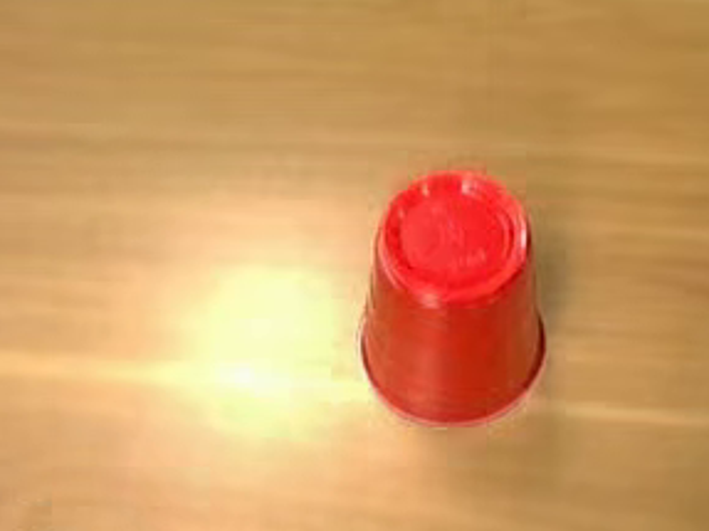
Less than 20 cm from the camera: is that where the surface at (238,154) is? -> No.
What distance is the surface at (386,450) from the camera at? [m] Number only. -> 0.472
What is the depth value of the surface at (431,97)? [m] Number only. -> 0.566
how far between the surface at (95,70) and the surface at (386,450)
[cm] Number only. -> 28.4
